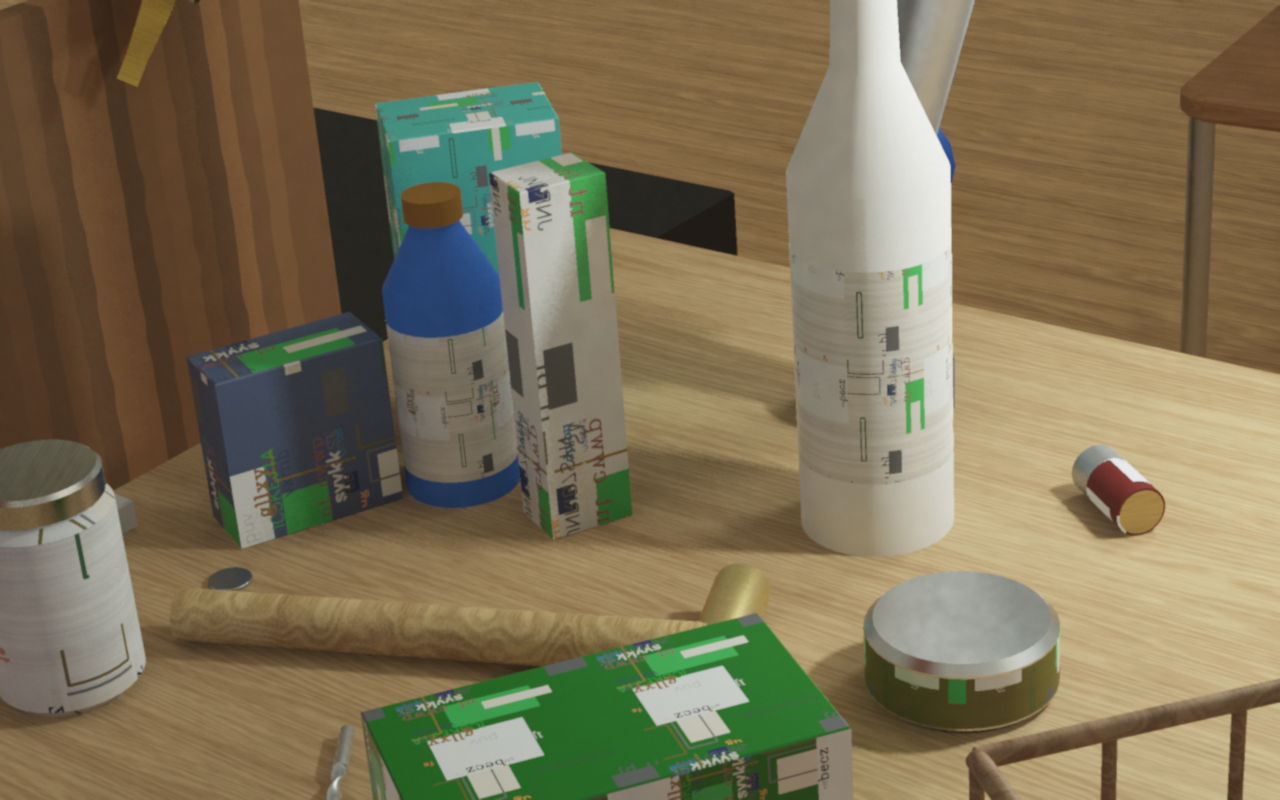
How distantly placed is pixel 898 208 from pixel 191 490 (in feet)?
1.397

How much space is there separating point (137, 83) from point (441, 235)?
0.397 metres

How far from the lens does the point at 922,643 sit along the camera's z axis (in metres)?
1.003

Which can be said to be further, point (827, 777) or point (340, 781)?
point (340, 781)

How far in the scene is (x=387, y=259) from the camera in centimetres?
248.0

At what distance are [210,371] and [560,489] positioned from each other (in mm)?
183

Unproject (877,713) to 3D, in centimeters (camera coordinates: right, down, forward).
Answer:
(10.3, 13.6, 102.0)

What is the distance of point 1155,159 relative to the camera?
3.534 meters

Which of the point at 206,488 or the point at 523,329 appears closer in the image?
the point at 523,329

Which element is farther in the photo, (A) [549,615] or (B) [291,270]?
(B) [291,270]

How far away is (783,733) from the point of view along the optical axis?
2.948 feet

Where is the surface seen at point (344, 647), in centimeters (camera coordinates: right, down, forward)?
(-13.6, 11.4, 108.3)

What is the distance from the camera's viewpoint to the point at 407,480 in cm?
123.0

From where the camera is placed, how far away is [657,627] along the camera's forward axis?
1048 mm

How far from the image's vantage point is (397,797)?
0.886 metres

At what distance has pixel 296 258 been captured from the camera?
1.714 metres

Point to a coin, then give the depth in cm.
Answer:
(230, 579), 116.0 cm

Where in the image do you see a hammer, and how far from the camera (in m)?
(441,624), 1.068 m

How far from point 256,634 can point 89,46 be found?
572mm
